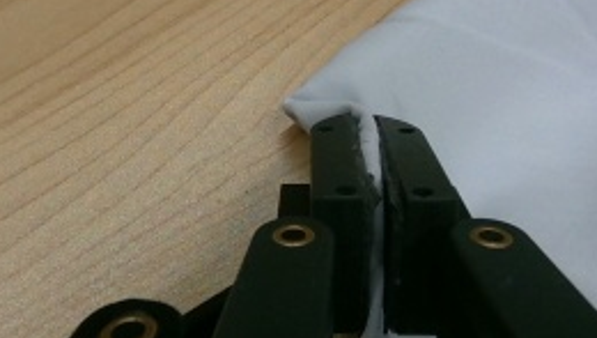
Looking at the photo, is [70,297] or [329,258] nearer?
[329,258]

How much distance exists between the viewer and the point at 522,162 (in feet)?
0.347

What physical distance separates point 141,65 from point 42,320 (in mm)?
63

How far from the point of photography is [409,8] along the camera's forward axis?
0.391 feet

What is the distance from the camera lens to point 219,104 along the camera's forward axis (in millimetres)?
123

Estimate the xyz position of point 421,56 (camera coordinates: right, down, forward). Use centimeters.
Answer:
(2.9, -2.6, 11.4)

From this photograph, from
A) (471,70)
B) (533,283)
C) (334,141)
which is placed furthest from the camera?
(471,70)

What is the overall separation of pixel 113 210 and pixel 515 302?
0.082m

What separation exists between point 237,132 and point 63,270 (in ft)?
0.154

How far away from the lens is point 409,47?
0.374ft

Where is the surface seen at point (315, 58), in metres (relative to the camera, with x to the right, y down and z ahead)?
(0.005, -0.029, 0.132)

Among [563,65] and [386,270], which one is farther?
[563,65]

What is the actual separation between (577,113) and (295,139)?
67 millimetres

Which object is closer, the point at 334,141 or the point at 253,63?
the point at 334,141

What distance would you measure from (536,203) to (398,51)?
44 millimetres

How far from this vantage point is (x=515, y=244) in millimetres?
67

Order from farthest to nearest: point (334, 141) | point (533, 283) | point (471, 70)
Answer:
point (471, 70), point (334, 141), point (533, 283)

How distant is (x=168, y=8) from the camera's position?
0.136 meters

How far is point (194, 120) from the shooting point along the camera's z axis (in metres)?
0.120

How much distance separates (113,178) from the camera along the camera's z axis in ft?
0.365

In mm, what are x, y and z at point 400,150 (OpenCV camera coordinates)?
(18, -3, 87)

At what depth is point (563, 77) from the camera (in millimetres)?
120

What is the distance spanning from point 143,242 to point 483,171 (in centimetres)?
7.3
